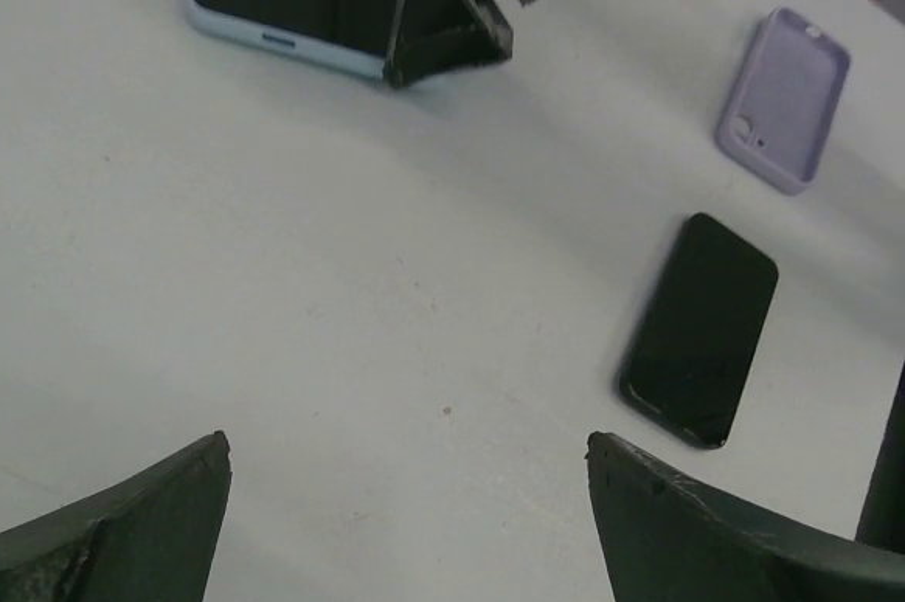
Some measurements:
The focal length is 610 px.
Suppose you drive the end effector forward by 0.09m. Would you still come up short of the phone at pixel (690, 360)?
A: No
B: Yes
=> B
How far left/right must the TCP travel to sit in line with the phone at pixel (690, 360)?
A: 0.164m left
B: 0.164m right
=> B
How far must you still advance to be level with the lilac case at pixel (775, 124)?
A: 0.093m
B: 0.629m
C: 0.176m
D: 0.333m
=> D
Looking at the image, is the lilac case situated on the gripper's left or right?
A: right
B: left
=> A
